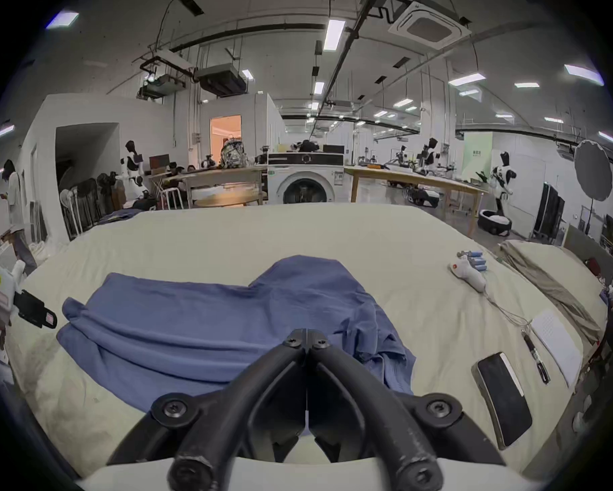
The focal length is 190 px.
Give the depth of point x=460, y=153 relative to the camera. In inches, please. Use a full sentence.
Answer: From where the picture was taken, point x=460, y=153 is about 177.1in away.
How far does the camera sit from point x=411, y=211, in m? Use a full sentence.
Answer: Point x=411, y=211 lies at roughly 0.930m from the camera.
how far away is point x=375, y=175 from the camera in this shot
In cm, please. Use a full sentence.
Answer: Point x=375, y=175 sits 143.4cm from the camera.
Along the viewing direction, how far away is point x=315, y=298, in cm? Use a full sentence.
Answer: Looking through the camera, point x=315, y=298 is about 30.9cm away.
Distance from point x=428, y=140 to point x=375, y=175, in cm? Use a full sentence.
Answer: In the real scene, point x=375, y=175 and point x=428, y=140 are separated by 558.8cm, point to point.
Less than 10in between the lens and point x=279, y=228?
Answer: No.
